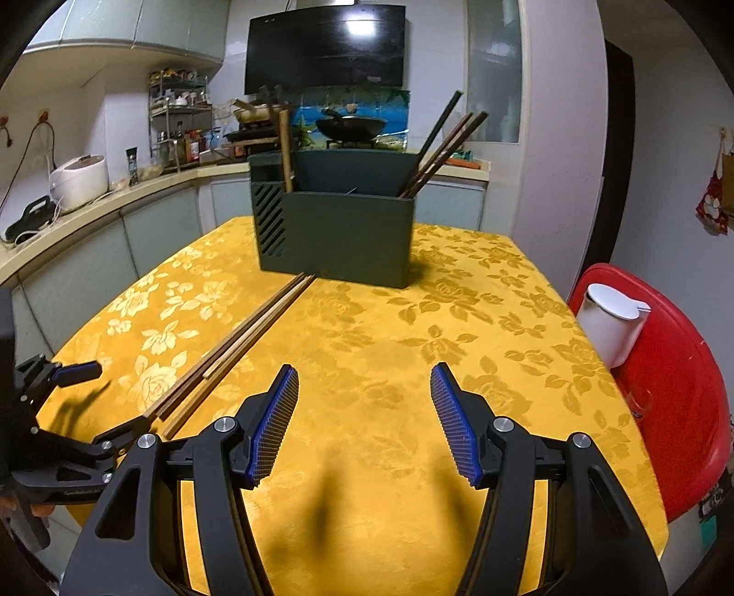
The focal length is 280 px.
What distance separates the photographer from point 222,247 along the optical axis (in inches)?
18.10

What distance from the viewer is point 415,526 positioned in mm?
122

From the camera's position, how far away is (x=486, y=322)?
0.967ft

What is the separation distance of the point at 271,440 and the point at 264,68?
5.479ft

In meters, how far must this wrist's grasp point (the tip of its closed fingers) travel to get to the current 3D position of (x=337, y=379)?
0.100

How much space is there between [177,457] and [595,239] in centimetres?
112.7

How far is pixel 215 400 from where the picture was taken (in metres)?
0.193

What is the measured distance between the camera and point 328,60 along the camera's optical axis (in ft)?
3.358

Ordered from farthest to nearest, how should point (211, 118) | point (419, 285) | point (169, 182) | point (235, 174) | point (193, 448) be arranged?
1. point (211, 118)
2. point (235, 174)
3. point (169, 182)
4. point (419, 285)
5. point (193, 448)

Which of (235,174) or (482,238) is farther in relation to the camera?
(235,174)

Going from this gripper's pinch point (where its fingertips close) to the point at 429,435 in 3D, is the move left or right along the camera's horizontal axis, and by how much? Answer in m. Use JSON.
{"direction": "right", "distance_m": 0.044}

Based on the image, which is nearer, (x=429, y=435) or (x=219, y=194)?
(x=429, y=435)

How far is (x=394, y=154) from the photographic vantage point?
0.991ft

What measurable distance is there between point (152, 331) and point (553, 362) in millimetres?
436

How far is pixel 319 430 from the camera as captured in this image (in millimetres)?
180

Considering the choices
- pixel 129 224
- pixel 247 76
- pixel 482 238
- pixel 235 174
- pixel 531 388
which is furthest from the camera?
pixel 247 76

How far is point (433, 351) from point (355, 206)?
17.7 cm

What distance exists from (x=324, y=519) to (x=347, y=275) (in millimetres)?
282

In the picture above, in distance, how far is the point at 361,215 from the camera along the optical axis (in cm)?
30.9

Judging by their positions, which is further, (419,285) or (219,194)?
(219,194)

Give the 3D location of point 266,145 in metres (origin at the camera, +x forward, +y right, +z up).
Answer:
(1.063, -0.434, 0.688)

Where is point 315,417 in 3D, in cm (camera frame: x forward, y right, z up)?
(19.0, -3.5, -8.4)

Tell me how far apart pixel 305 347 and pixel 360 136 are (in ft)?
3.668

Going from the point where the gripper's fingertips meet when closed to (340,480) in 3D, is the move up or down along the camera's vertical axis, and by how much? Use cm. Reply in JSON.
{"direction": "down", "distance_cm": 7.5}

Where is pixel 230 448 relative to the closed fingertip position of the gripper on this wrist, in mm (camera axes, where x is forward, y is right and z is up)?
(-62, -40, -7)

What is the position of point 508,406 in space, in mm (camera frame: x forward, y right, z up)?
(196, 116, -86)

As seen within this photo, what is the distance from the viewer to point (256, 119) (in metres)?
1.014
